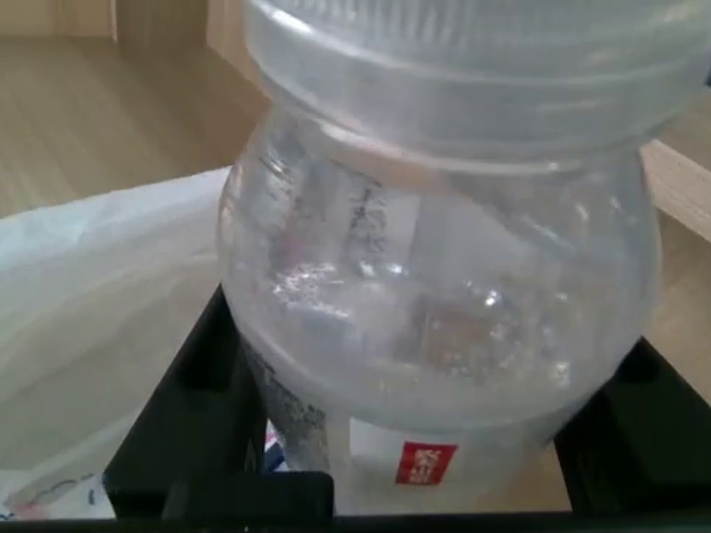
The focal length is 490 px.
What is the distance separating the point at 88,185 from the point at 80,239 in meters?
0.263

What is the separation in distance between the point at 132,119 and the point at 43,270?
0.405 meters

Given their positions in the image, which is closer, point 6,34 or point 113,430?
point 113,430

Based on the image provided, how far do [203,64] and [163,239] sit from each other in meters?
0.555

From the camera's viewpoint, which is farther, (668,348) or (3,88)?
(3,88)

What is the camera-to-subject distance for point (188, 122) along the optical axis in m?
0.658

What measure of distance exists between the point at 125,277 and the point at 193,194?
102 millimetres

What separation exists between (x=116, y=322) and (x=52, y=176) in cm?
22.2

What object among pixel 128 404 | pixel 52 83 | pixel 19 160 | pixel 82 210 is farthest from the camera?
pixel 52 83

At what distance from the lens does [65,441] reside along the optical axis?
0.314 m

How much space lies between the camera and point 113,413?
0.334 meters

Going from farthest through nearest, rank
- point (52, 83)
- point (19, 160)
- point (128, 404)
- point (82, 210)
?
point (52, 83) > point (19, 160) > point (128, 404) > point (82, 210)

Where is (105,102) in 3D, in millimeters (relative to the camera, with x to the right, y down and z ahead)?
(-325, -213, 625)

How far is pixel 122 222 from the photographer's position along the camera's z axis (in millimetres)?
289

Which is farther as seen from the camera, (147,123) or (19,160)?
(147,123)

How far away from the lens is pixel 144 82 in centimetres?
69.9

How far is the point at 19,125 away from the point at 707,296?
0.695 meters

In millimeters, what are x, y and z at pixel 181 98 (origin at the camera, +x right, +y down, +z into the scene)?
(-253, -245, 700)

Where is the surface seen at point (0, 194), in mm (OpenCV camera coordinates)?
(-337, -68, 454)

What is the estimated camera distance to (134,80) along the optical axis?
693 millimetres

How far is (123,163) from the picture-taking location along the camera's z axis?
1.789 ft

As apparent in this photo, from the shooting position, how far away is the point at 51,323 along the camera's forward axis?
1.123 ft

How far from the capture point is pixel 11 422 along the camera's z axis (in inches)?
12.21
